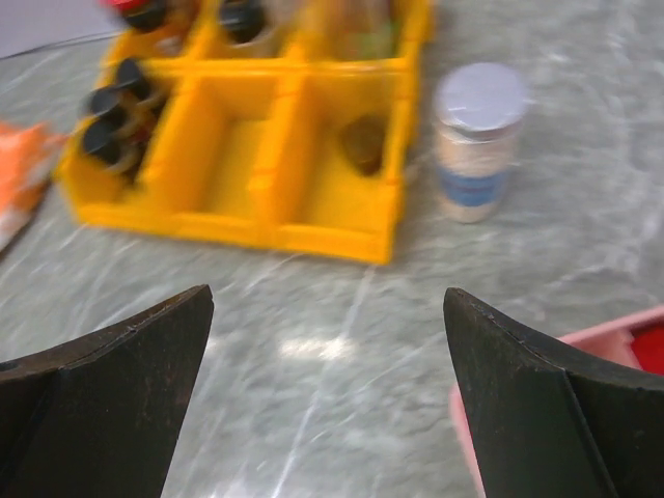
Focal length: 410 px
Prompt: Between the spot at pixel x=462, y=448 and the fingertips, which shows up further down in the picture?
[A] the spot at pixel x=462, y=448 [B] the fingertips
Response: A

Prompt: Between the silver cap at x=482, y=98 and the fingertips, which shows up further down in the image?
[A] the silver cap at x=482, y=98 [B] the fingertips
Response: B

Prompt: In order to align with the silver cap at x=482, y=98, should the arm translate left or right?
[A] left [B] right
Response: B

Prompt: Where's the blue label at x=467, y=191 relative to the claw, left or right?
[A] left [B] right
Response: B

